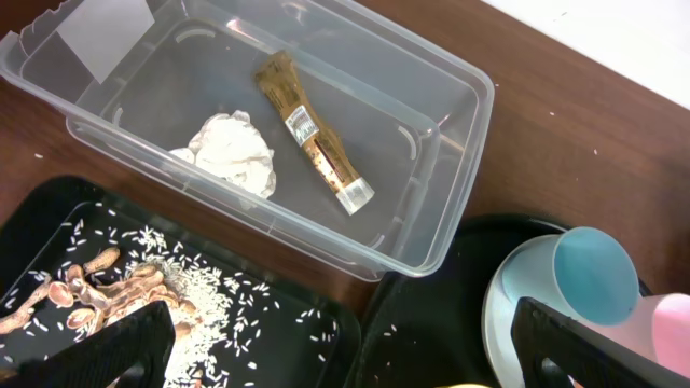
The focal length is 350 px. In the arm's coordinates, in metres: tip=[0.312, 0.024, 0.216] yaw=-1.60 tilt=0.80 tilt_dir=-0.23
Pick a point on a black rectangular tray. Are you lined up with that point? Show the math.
Black rectangular tray: at (60, 203)
Spot straight below the gripper: (290, 314)
Gap right in the picture ~ -0.191 m
Gap up in the picture ~ 0.083 m
Picture right, in the arm's axes = (cos(yaw), sin(yaw)) = (cos(-1.60), sin(-1.60)) = (-0.029, -1.000)
Picture up, in the arm's axes = (-sin(yaw), cos(yaw)) = (1.000, -0.029)
Move = gap right * picture right + gap up * picture up = -0.191 * (-0.029, -1.000) + 0.083 * (1.000, -0.029) = (0.089, 0.189) m
Target = tip + move = (0.312, 0.024) + (0.089, 0.189) = (0.401, 0.213) m
Distance to move = sqrt(0.089**2 + 0.189**2) = 0.209 m
Lined up (within 0.02 m)? 0.209 >= 0.02, so no
